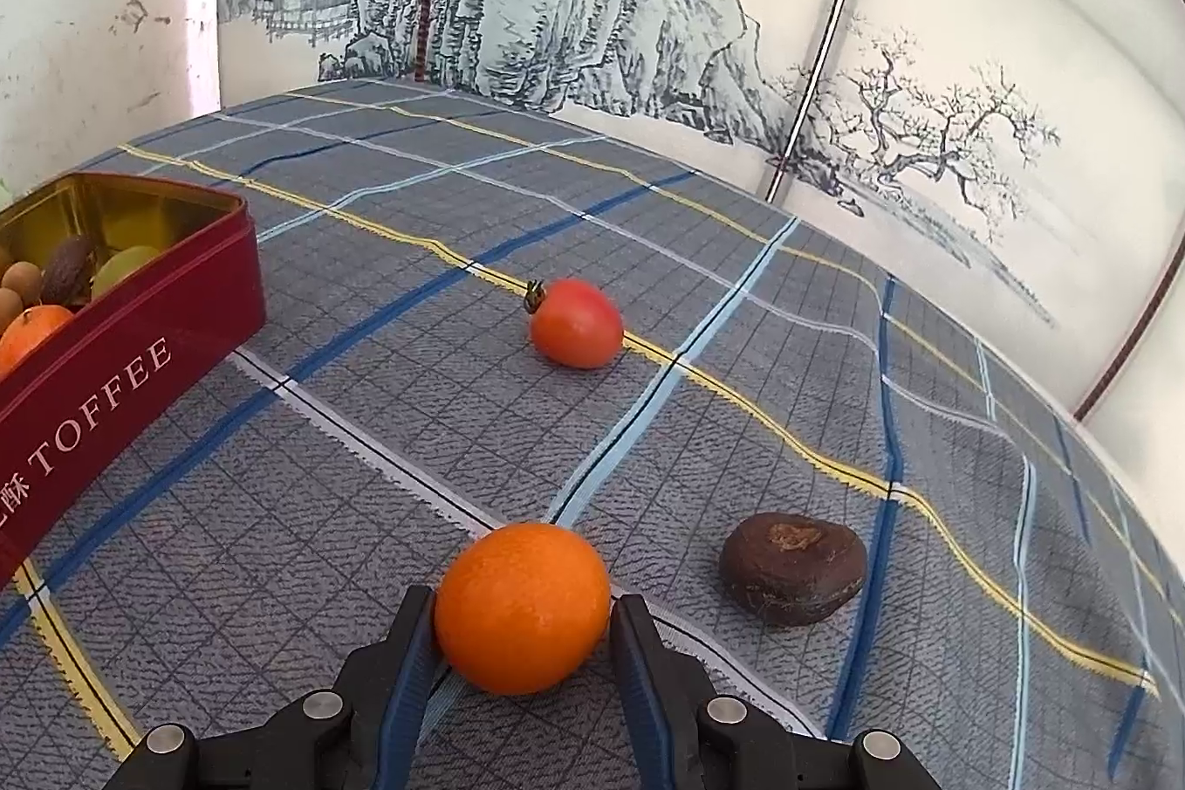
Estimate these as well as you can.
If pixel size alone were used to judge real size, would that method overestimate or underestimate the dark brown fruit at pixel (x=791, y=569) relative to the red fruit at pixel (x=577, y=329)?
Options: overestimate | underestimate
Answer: overestimate
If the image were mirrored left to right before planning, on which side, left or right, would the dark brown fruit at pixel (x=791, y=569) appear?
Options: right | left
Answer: left
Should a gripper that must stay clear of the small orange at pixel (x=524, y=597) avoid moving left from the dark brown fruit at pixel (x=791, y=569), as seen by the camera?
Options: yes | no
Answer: yes
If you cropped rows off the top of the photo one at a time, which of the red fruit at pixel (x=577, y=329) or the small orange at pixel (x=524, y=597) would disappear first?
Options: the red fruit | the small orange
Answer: the red fruit
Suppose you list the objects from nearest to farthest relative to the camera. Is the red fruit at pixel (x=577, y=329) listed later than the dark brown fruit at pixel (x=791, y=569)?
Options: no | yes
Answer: yes
